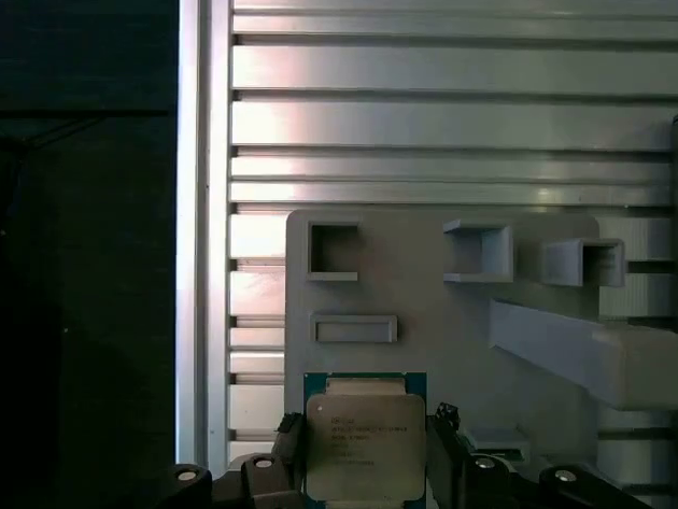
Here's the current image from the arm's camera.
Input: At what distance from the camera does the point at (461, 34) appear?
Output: Approximately 302 millimetres.
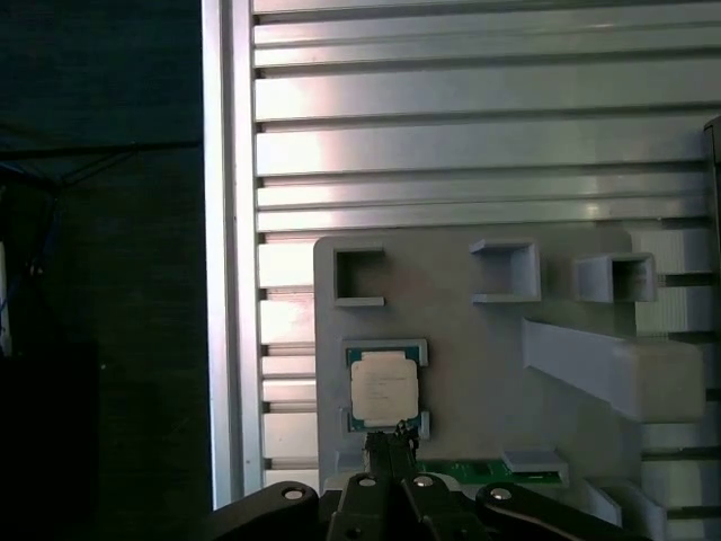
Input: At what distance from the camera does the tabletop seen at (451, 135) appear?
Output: Approximately 314 millimetres.
